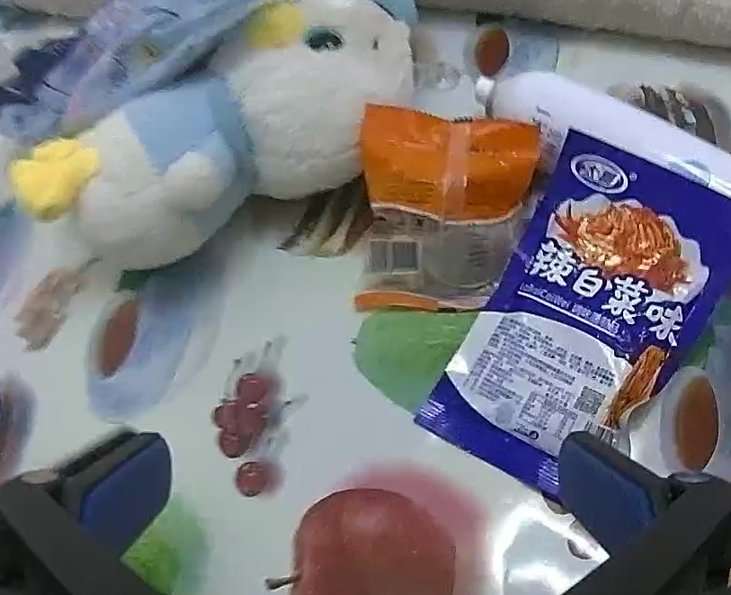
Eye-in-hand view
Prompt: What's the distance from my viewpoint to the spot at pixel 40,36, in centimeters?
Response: From the lens, the spot at pixel 40,36 is about 57.2cm away.

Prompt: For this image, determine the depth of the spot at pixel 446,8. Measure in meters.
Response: Along the camera's viewing axis, the spot at pixel 446,8 is 0.477m out.

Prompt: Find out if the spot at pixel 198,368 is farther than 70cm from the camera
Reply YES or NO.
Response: NO

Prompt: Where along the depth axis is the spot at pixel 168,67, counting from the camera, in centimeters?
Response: The range from the camera to the spot at pixel 168,67 is 35.6cm.

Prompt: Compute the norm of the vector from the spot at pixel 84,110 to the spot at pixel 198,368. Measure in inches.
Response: A string stretched from the spot at pixel 84,110 to the spot at pixel 198,368 would measure 7.0in.

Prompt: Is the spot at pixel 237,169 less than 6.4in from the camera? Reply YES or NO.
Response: NO

